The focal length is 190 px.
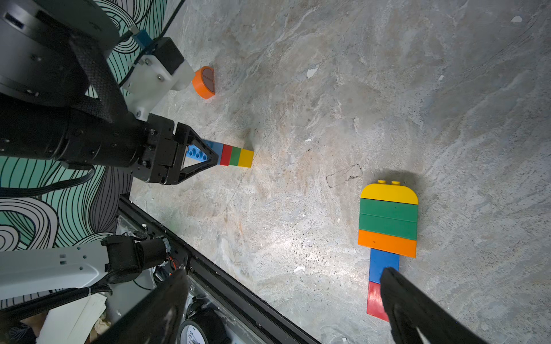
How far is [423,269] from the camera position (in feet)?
0.80

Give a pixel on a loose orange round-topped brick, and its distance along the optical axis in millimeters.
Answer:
(205, 81), 443 millimeters

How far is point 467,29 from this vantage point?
24.0cm

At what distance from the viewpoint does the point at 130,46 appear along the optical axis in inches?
23.73

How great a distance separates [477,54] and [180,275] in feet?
1.20

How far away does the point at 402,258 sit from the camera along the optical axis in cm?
25.6

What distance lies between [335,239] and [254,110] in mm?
275

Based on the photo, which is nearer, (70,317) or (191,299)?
(191,299)

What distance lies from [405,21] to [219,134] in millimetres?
382

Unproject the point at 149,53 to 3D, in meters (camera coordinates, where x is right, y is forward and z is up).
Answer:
(-0.137, 0.202, 0.114)

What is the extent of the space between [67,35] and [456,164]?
366 millimetres

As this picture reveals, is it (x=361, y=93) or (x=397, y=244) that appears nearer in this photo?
(x=397, y=244)

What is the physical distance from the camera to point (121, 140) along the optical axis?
0.18 m

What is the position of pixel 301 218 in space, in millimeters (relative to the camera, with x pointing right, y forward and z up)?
(37, 331, -78)

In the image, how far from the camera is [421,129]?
0.26 m

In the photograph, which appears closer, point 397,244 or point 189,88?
point 397,244

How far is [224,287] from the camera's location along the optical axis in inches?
15.83

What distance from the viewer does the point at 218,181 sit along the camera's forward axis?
17.19 inches
